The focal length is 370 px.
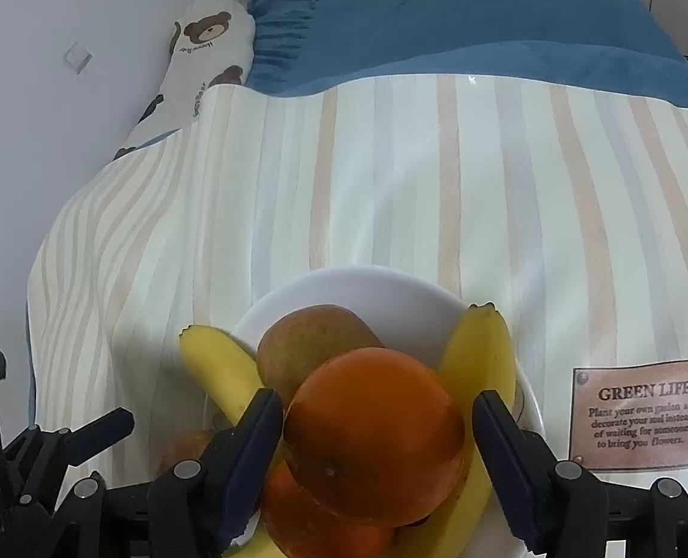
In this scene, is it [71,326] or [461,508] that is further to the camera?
[71,326]

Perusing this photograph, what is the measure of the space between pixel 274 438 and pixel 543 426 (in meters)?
0.115

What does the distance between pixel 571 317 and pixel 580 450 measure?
0.062 m

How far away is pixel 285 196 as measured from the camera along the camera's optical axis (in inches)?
9.44

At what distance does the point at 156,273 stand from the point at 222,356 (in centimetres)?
10.3

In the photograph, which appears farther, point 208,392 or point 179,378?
point 179,378

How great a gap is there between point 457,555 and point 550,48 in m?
0.334

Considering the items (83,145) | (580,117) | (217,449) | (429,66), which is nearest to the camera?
(217,449)

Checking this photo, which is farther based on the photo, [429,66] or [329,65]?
[329,65]

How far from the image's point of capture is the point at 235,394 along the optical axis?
18.8 centimetres

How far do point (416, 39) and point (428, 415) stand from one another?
913mm

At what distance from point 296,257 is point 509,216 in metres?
0.127

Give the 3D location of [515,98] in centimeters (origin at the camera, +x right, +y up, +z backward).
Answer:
(10.9, 12.1, -20.6)

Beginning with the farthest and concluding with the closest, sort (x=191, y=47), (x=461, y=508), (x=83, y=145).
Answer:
(x=191, y=47) → (x=83, y=145) → (x=461, y=508)

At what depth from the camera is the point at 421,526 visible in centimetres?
12.9

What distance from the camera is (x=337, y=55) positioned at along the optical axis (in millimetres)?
835

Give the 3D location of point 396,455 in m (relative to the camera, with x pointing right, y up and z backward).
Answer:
(0.014, -0.049, -0.095)

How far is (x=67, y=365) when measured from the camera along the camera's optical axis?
27.6cm

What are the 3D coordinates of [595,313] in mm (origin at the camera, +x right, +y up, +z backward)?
(116, -15, -144)

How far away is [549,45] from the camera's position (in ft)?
0.714

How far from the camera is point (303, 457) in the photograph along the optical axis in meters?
0.106

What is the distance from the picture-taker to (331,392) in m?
0.106

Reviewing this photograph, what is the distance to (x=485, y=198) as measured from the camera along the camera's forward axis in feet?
0.641
